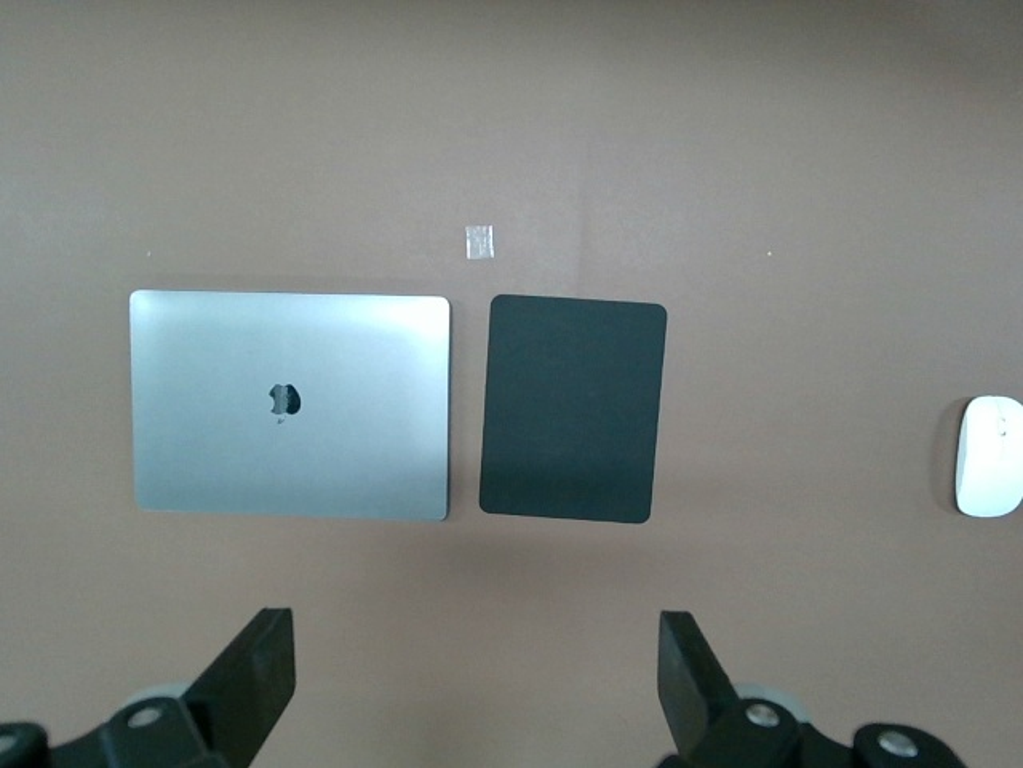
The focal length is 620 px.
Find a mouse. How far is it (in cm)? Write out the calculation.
Position in the image: (988, 464)
Opposite edges: (989, 396), (989, 516)
Size in the image = 516 - 396 = 120 px
True size ≈ 11.2 cm
Depth = focal length × true size / size in the image = 620 × 11.2 / 120 = 57.9 cm
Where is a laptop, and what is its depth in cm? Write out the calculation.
Position in the image: (282, 404)
Opposite edges: (132, 401), (447, 408)
Size in the image = √((447 - 132)² + (408 - 401)²) = 315 px
True size ≈ 30.3 cm
Depth = focal length × true size / size in the image = 620 × 30.3 / 315 = 59.6 cm
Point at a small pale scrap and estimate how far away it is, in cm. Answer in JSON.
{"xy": [477, 236], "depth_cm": 56.8}
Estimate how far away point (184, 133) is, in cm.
56.9
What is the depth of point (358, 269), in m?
0.575
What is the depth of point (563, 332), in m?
0.573
